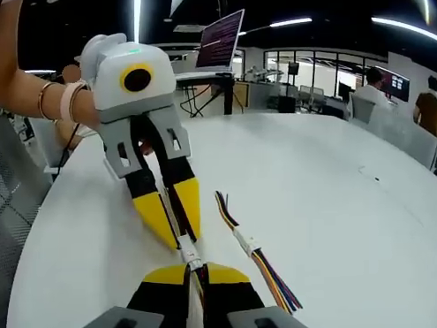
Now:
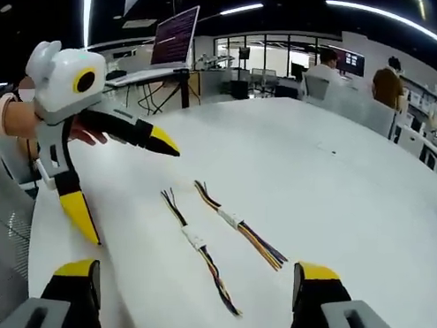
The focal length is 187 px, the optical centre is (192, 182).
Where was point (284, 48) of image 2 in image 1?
[333, 67]
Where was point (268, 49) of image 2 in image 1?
[317, 66]
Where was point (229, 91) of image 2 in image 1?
[276, 106]
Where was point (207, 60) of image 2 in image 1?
[256, 72]
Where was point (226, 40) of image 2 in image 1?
[276, 53]
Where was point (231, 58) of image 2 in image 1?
[280, 73]
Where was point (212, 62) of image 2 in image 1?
[261, 75]
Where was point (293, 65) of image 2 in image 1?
[341, 86]
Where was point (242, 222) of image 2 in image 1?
[258, 250]
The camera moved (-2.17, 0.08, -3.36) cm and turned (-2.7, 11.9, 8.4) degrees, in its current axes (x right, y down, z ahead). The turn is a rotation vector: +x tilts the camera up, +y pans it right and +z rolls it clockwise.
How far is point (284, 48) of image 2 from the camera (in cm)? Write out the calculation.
In image 1: (333, 67)
Lens distortion: too large to triangulate
Depth by eye: about 377.7 cm
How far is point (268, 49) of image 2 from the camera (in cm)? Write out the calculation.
In image 1: (317, 66)
Lens distortion: too large to triangulate
Depth by eye: about 409.1 cm
